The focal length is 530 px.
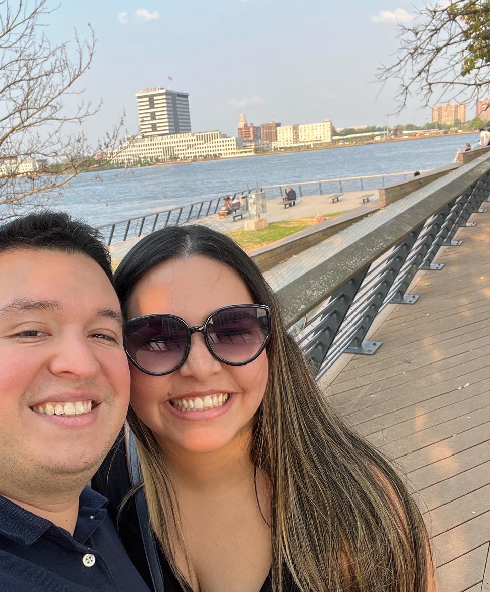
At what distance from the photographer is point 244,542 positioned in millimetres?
1435

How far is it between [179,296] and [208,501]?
1.93ft

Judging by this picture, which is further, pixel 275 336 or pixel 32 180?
pixel 32 180

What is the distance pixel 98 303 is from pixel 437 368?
3.25 meters

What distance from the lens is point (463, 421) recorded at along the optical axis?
3.12 m

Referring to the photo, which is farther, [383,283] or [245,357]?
[383,283]

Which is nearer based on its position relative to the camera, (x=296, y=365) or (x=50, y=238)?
(x=50, y=238)

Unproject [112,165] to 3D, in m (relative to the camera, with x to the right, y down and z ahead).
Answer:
(-3.34, -3.30, 13.30)

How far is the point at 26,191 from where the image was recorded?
33.9 feet

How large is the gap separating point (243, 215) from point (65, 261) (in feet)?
94.0

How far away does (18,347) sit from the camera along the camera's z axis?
36.1 inches

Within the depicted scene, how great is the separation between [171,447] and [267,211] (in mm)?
30238

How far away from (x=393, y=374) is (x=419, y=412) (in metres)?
0.54

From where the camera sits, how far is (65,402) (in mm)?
931

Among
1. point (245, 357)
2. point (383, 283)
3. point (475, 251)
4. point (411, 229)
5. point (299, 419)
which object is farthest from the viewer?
point (475, 251)

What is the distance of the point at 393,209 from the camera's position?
13.3ft

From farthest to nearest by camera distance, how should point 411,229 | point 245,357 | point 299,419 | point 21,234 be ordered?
point 411,229 → point 299,419 → point 245,357 → point 21,234

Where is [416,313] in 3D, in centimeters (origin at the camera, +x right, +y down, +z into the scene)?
(161, 17, 497)

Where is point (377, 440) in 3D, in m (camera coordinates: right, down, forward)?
(0.76, 0.82, 3.03)

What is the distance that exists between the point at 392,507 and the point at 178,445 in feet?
2.10

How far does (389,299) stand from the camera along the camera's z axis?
208 inches

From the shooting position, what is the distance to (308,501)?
1.46m

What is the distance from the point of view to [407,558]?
1.45 metres
